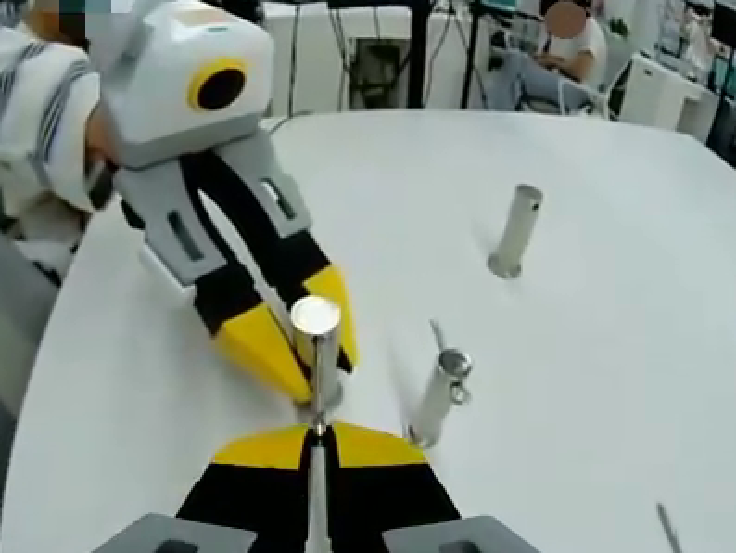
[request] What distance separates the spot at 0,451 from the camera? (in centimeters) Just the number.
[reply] 14.0
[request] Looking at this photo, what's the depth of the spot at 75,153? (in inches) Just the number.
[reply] 6.7
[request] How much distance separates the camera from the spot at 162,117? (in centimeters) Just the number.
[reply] 13.1
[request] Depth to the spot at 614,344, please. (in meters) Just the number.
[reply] 0.230
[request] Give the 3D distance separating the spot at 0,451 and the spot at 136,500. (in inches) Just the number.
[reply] 4.4
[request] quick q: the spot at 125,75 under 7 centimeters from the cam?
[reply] No
